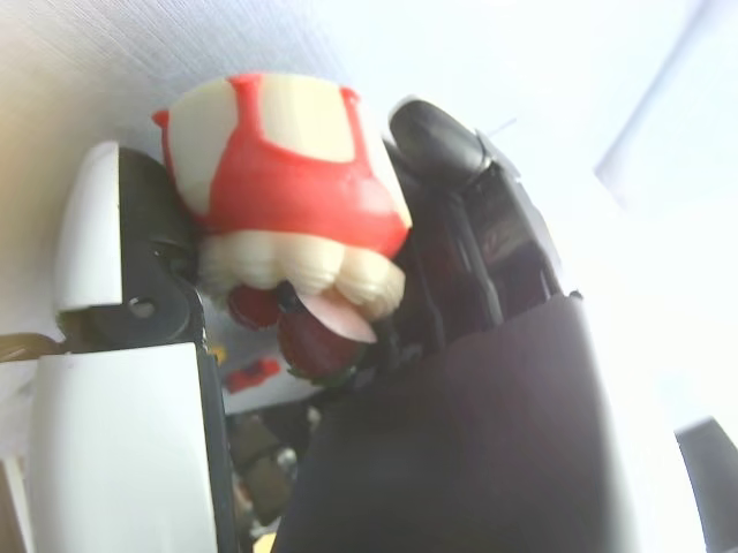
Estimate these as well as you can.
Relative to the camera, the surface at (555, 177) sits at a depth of 22.2 cm.
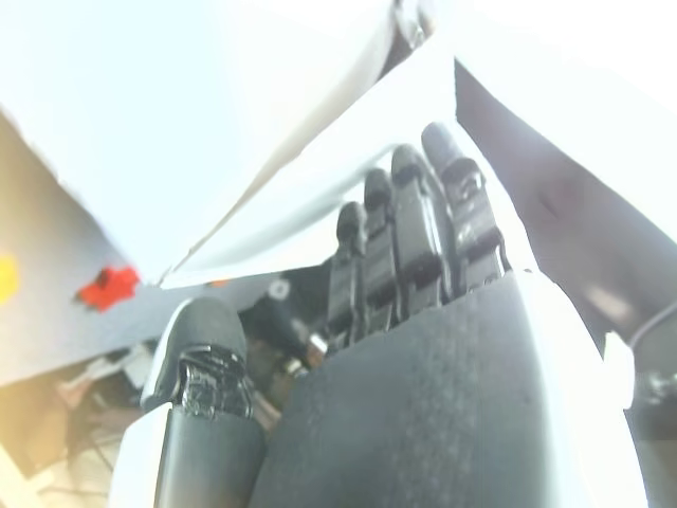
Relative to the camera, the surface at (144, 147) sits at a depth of 13.2 cm.
